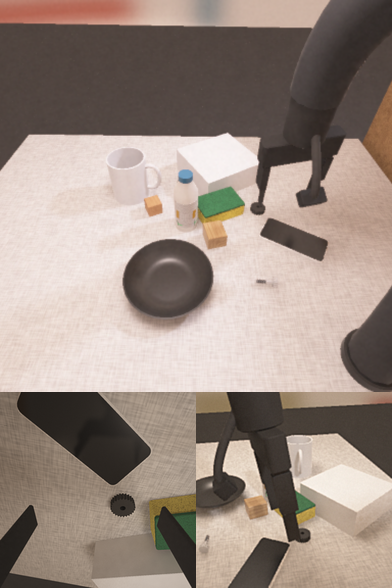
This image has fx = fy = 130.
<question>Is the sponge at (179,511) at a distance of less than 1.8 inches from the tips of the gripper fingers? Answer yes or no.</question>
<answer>No</answer>
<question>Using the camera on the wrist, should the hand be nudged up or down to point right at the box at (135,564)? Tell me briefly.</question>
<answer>Shift down, then it points at the box at (135,564).</answer>
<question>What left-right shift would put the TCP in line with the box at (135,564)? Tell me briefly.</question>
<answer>That's 2.2 inches to the right.</answer>
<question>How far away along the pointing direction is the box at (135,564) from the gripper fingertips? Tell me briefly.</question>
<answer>Roughly 1.5 inches.</answer>
